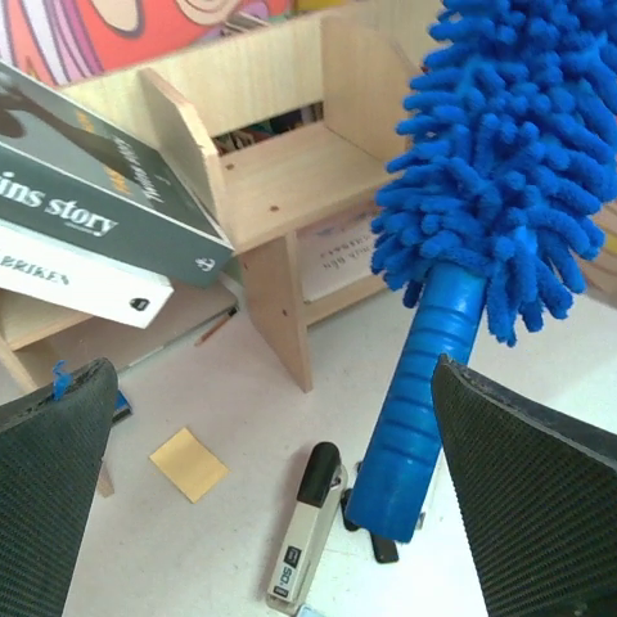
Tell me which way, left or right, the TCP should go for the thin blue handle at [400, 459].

Right

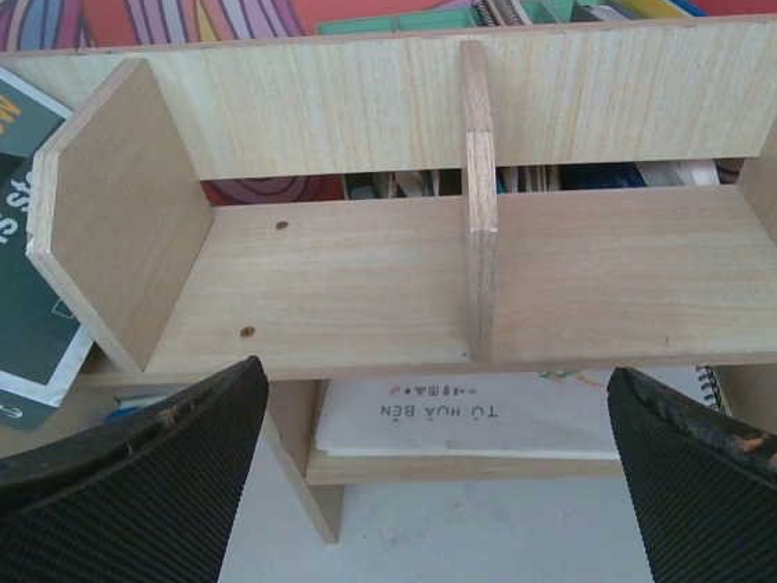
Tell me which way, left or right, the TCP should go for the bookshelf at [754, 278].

Right

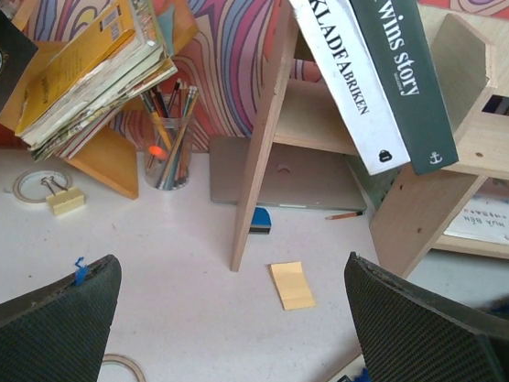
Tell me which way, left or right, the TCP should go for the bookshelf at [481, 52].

Right

